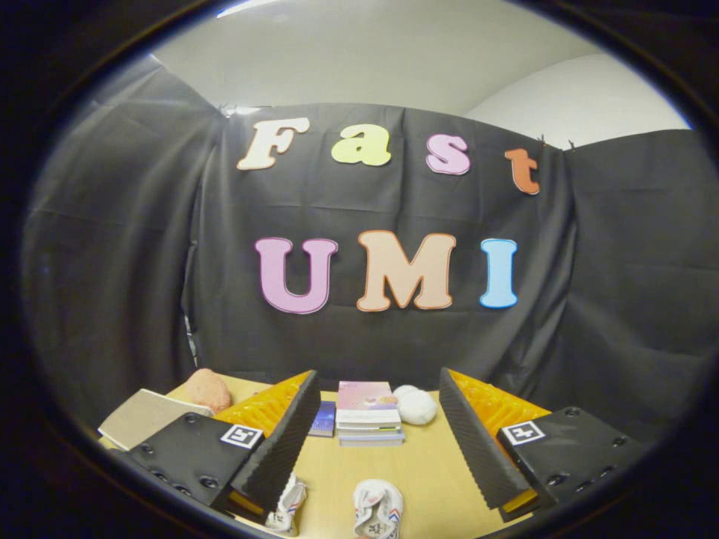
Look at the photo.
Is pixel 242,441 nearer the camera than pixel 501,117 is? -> yes
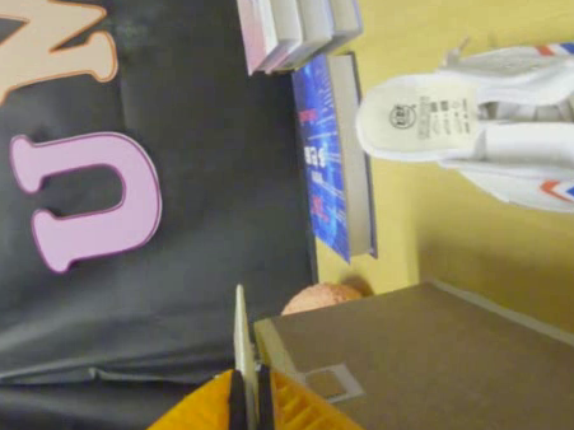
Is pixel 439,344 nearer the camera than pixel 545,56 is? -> no
